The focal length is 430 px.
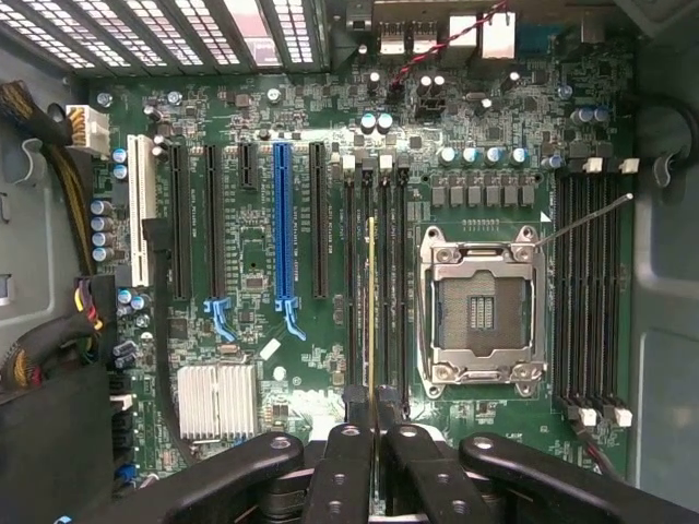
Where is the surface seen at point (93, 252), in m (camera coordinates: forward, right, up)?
(0.250, -0.149, 0.009)

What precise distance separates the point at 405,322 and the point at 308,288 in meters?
0.06

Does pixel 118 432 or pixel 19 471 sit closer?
pixel 19 471

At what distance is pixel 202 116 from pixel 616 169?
0.781 feet

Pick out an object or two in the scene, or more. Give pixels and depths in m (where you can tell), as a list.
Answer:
- motherboard [273, 361]: 0.261 m
- silver heatsink [216, 400]: 0.256 m
- ram stick [372, 316]
- empty CPU socket [482, 316]: 0.255 m

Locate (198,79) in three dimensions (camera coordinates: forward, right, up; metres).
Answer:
(0.253, -0.089, 0.112)

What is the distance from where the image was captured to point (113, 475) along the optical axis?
0.24 m

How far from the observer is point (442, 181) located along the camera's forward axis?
0.832 ft

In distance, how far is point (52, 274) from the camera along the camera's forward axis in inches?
9.18

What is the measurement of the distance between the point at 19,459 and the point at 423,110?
0.25m

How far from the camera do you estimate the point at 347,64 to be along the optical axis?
25.2 centimetres

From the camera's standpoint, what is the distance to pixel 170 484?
83 mm

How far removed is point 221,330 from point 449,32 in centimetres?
20.5

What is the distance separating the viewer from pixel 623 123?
0.829 ft

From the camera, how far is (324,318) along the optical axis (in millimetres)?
259

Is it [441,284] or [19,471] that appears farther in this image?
[441,284]

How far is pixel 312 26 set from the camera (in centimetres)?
20.1
